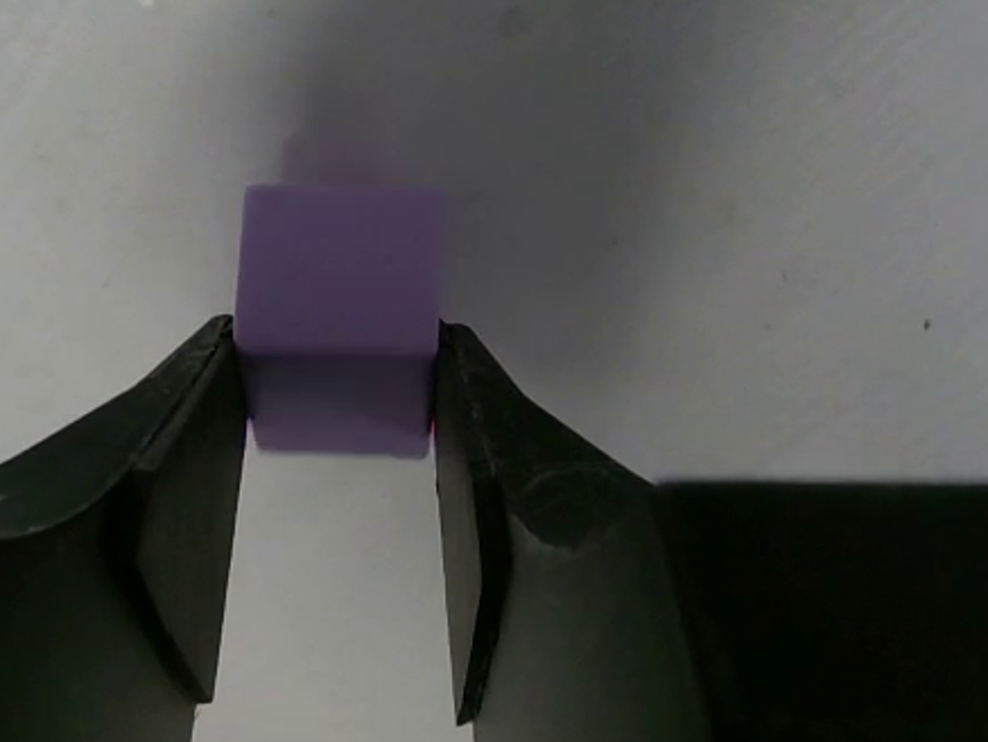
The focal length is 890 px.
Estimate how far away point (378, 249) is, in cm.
13.4
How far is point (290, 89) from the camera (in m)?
0.141
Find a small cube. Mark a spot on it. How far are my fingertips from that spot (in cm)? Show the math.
Where the fingertips would meet: pixel (342, 341), depth ≈ 14.9 cm
Small cube: pixel (340, 313), depth ≈ 13.2 cm
Forward = object depth − fingertip depth = 13.2 − 14.9 = -1.7 cm
Right of the fingertips ≈ 0.0 cm
Down from the fingertips ≈ -0.6 cm
Straight-line distance = √(forward² + right² + down²) = √((-1.7)² + 0.0² + (-0.6)²) = 1.8 cm
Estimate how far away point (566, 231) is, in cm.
15.3
